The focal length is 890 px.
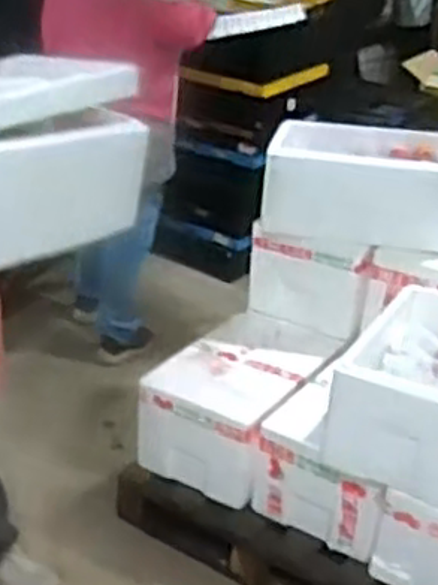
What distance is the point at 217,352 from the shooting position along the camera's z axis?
2150 mm

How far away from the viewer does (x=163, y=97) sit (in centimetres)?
237.3

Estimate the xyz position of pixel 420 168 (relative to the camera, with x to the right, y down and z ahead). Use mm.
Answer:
(430, -257, 2006)

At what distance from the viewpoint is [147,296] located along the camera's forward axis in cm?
261.8

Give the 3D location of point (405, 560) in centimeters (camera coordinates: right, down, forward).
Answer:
(37.6, 53.6, 174.4)

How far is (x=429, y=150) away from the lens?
7.135 feet

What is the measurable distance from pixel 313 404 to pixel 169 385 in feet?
1.068

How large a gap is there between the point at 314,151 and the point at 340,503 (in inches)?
33.04

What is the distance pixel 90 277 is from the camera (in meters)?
2.847

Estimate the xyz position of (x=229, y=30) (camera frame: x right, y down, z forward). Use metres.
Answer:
(0.023, -0.708, 2.604)

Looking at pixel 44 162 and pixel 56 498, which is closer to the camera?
pixel 44 162

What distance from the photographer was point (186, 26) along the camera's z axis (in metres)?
2.335

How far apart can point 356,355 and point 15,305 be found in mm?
1415

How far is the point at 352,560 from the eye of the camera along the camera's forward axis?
5.976ft

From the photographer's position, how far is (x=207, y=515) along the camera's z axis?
6.648 feet

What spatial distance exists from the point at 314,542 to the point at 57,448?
0.756 metres

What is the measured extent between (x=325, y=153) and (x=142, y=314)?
73.9 cm

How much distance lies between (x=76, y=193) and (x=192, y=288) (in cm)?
113.9

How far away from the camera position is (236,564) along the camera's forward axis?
1.986m
